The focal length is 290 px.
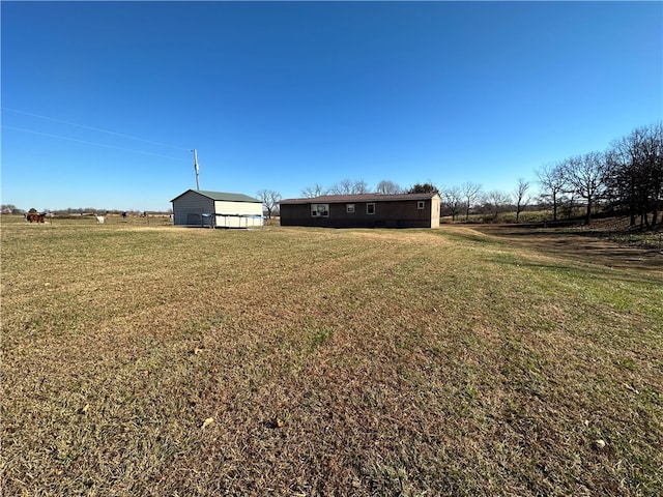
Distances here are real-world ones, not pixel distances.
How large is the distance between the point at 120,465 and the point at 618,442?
3592 mm

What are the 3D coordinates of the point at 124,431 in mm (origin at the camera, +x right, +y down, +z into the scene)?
(-1582, 1400, 2215)

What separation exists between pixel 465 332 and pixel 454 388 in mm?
1485

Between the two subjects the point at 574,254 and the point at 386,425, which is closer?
the point at 386,425

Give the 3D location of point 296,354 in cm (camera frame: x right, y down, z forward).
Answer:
(-41, 126, 343)

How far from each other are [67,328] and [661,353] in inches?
299

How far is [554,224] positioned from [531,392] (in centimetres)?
4615

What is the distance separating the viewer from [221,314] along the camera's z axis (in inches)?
179

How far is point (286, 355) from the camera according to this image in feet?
11.1

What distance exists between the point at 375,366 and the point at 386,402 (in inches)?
23.6

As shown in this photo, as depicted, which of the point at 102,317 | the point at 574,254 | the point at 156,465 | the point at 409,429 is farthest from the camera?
the point at 574,254

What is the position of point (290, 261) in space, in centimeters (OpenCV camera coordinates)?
(-125, 40, 884)

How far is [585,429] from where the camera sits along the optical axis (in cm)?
233

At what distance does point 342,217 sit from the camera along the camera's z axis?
97.3 feet

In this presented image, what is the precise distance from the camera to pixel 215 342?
366 centimetres

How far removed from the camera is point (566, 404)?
263cm

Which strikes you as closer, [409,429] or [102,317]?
[409,429]

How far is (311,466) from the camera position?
1979 millimetres

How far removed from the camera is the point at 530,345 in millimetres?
3785

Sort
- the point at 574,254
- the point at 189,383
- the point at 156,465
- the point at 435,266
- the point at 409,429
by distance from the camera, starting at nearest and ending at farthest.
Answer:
the point at 156,465 → the point at 409,429 → the point at 189,383 → the point at 435,266 → the point at 574,254

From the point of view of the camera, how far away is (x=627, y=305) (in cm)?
554

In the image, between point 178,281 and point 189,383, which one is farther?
point 178,281

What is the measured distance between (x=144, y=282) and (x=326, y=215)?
2518cm
